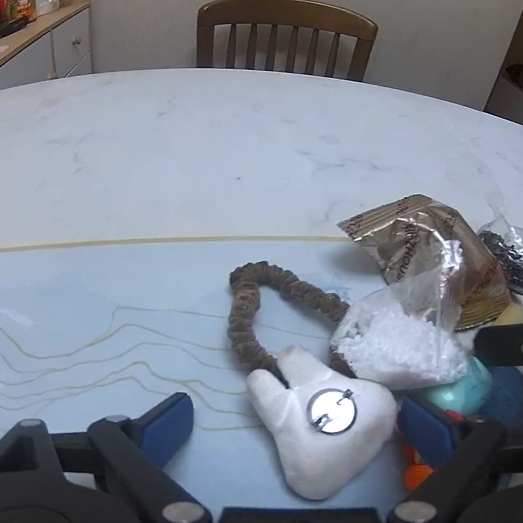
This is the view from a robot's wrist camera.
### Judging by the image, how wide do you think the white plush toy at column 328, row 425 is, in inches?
1.6 inches

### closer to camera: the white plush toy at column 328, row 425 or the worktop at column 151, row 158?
The white plush toy

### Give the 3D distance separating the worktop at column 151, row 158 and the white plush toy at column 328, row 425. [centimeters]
22.2 centimeters

